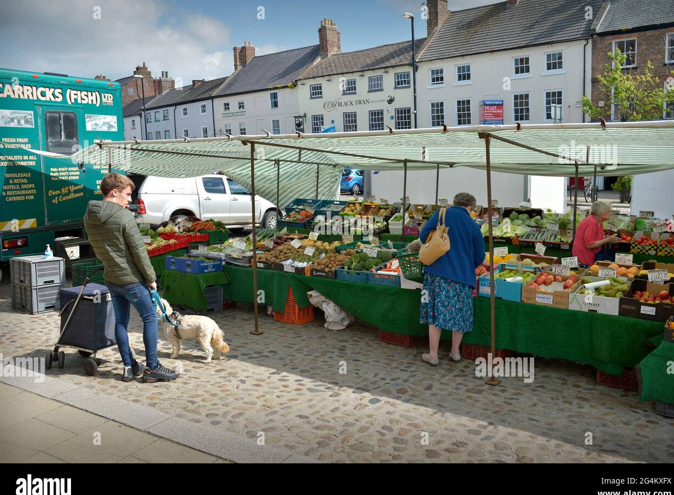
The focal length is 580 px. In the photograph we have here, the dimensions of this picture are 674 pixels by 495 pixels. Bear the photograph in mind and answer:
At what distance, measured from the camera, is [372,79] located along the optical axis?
38.6 metres

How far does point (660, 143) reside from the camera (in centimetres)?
718

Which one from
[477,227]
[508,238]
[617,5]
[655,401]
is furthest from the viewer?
[617,5]

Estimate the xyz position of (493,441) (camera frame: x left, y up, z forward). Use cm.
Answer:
(-125, -155, 463)

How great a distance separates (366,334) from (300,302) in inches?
42.5

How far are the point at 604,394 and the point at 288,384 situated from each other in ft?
10.3

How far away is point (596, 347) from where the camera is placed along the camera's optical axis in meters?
5.74

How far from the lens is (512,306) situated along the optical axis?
631 centimetres

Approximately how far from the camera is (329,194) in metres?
15.4

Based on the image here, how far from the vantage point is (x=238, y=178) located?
43.2 feet

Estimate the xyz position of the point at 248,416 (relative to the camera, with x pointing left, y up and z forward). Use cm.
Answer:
(79, -151, 522)

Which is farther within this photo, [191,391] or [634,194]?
[634,194]

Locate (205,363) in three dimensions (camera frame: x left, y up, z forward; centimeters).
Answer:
(152, -134, 673)

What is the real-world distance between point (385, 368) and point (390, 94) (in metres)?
33.4

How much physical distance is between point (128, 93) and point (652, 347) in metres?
67.5

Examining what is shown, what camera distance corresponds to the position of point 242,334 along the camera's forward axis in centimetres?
788

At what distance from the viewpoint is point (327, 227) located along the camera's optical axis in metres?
12.4

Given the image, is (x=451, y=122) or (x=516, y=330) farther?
(x=451, y=122)

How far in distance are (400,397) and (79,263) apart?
664 centimetres

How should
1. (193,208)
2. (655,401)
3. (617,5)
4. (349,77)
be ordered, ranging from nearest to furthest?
(655,401), (193,208), (617,5), (349,77)

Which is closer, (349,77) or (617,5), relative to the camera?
(617,5)

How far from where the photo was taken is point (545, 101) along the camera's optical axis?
32308mm

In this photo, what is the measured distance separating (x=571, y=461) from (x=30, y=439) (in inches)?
166
